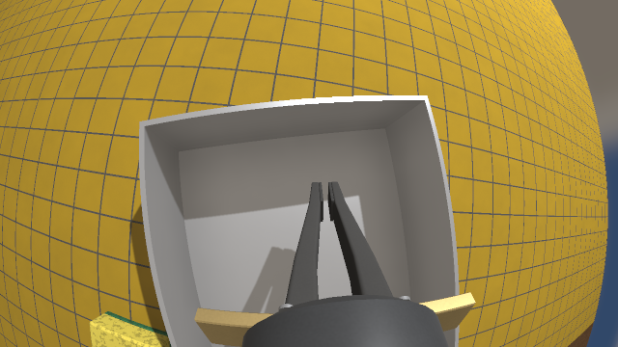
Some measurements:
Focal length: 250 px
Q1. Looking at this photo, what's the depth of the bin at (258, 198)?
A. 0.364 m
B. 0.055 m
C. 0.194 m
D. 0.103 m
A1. C. 0.194 m

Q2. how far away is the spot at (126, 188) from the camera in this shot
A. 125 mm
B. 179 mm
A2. B. 179 mm

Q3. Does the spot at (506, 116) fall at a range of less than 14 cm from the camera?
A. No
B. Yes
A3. A. No

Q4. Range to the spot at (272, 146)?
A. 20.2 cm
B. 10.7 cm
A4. A. 20.2 cm

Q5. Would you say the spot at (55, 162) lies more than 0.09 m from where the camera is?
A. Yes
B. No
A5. A. Yes

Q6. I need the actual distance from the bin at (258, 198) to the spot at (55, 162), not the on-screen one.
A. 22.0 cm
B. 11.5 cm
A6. A. 22.0 cm

